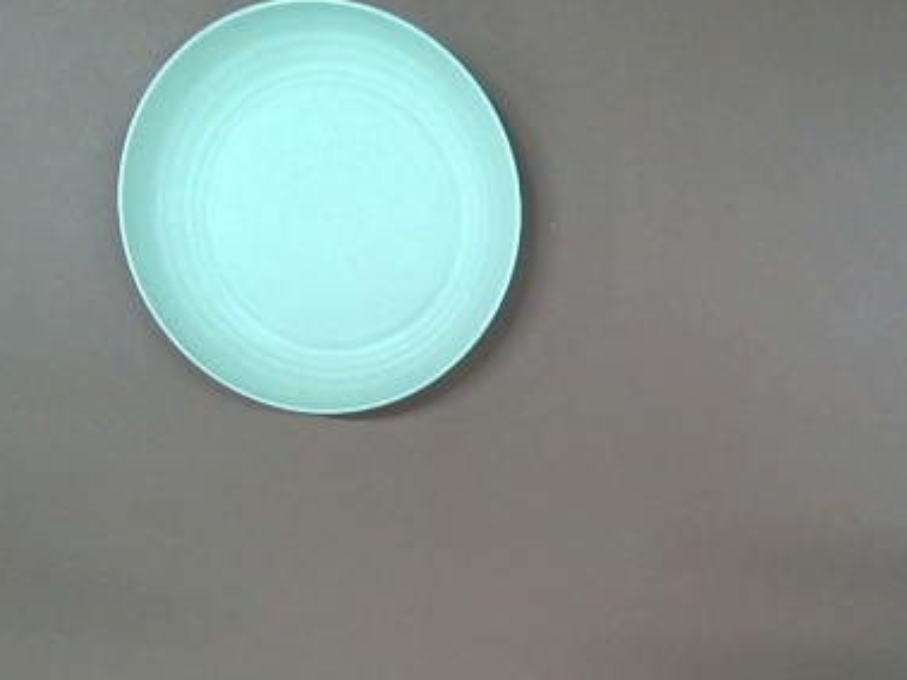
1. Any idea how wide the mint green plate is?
22.5 cm.
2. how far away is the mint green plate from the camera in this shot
52.7 cm.
